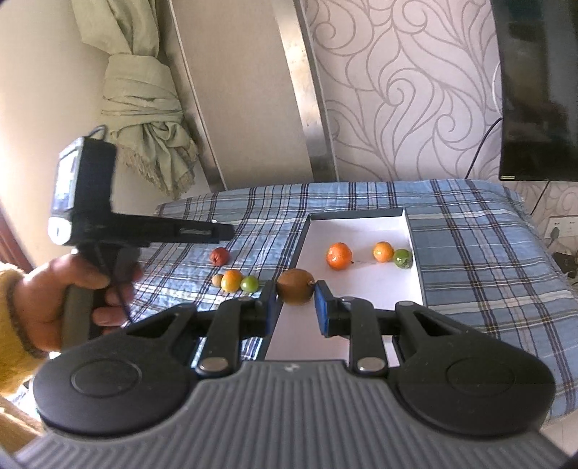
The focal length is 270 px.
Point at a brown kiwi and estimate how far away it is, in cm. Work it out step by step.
Position in the image: (295, 286)
Endpoints: (292, 305), (297, 268)
Span in pixels = √((297 − 292)² + (305 − 268)²) = 37 px
Real span ≈ 1.9 cm
Distance from the camera = focal length × real span ÷ span in pixels = 270 × 1.9 ÷ 37 = 13.9 cm
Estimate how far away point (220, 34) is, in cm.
55.1
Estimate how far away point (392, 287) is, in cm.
33.9
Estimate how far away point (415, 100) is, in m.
0.571
